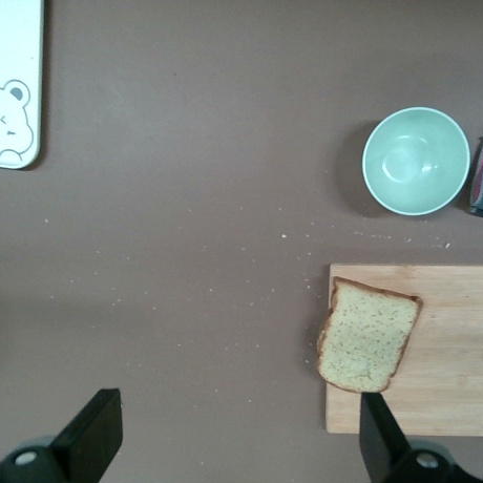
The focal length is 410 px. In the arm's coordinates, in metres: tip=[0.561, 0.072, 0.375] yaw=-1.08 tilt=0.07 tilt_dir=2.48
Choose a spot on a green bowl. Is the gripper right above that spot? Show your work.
Green bowl: at (417, 152)
Going straight down, the gripper lands at: (278, 258)
Offset right in the image: about 0.170 m
Offset up in the image: about 0.131 m
Image right, in the arm's axes = (cos(yaw), sin(yaw)) = (cos(-1.08), sin(-1.08)) = (0.471, -0.882)
Image up, in the arm's axes = (-sin(yaw), cos(yaw)) = (0.882, 0.471)
Move = offset right * image right + offset up * image up = 0.170 * (0.471, -0.882) + 0.131 * (0.882, 0.471) = (0.196, -0.088) m
New position = tip + move = (0.561, 0.072) + (0.196, -0.088) = (0.757, -0.016) m
Distance to move = sqrt(0.196^2 + (-0.088)^2) = 0.215 m
Lined up (within 0.02 m)? 0.215 >= 0.02, so no
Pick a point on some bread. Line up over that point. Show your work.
Bread: at (365, 333)
Going straight down, the gripper lands at: (278, 258)
Offset right in the image: about 0.112 m
Offset up in the image: about -0.092 m
Image right, in the arm's axes = (cos(yaw), sin(yaw)) = (cos(-1.08), sin(-1.08)) = (0.471, -0.882)
Image up, in the arm's axes = (-sin(yaw), cos(yaw)) = (0.882, 0.471)
Move = offset right * image right + offset up * image up = 0.112 * (0.471, -0.882) + (-0.092) * (0.882, 0.471) = (-0.028, -0.142) m
New position = tip + move = (0.561, 0.072) + (-0.028, -0.142) = (0.533, -0.070) m
Distance to move = sqrt((-0.028)^2 + (-0.142)^2) = 0.145 m
Lined up before moving (within 0.02 m)? 0.145 >= 0.02, so no
